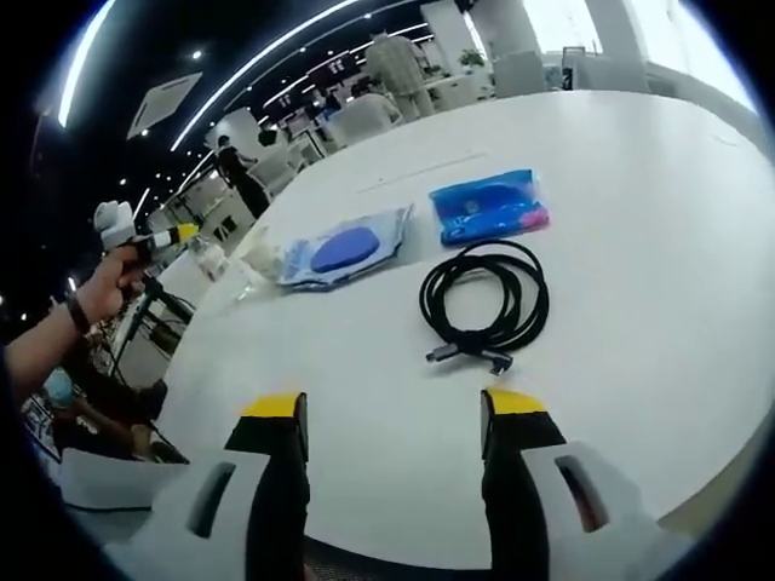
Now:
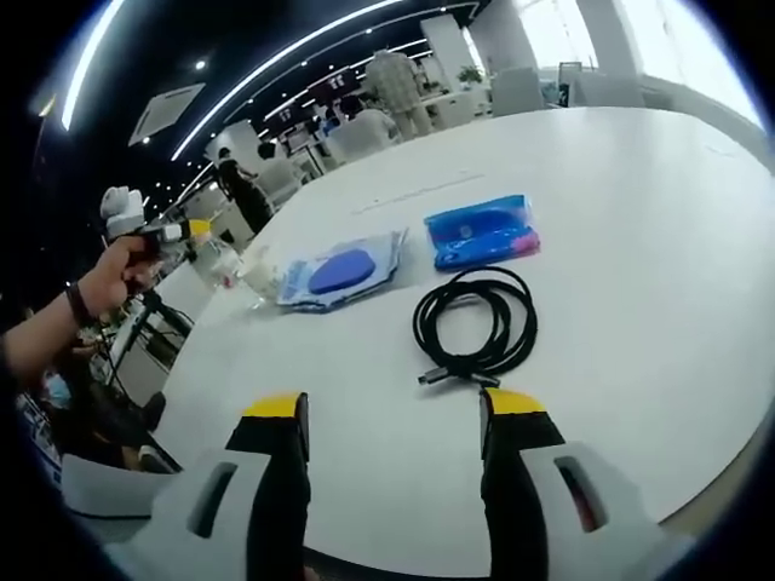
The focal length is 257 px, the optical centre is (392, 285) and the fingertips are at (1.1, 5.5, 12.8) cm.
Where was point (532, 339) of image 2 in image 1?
[544, 315]
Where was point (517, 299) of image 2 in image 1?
[528, 274]
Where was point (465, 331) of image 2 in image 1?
[474, 305]
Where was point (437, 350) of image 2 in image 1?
[445, 326]
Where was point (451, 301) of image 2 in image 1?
[459, 276]
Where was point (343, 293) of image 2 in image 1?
[346, 271]
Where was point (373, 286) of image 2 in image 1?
[377, 262]
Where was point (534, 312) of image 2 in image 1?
[546, 287]
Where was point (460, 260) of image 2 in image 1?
[467, 235]
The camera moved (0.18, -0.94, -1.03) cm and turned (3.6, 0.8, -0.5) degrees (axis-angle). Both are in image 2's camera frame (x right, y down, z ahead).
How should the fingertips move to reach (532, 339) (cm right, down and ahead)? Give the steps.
In image 1: (544, 315)
Lens distortion: too large to triangulate
Depth by eye ≈ 18.4 cm
Right of the camera ≈ 11.4 cm
Down from the camera ≈ 4.4 cm
From the fingertips = (right, down, depth) - fingertips = (11.4, 4.4, 18.4) - (1.1, 5.5, 12.8) = (10.3, -1.1, 5.6) cm
Between the fingers? no
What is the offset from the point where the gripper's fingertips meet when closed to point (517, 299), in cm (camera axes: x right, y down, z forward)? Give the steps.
In image 1: (528, 274)
Lens distortion: small
With the camera's turn undone = (528, 274) rotated by (-3.6, -0.8, 0.5) degrees = (523, 291)
Disparity in y = 291 - 299 = -8 px, too small to triangulate
Depth by eye ≈ 22.5 cm
Right of the camera ≈ 12.0 cm
Down from the camera ≈ 1.3 cm
From the fingertips = (right, down, depth) - fingertips = (12.0, 1.3, 22.5) - (1.1, 5.5, 12.8) = (10.9, -4.2, 9.7) cm
Between the fingers? no
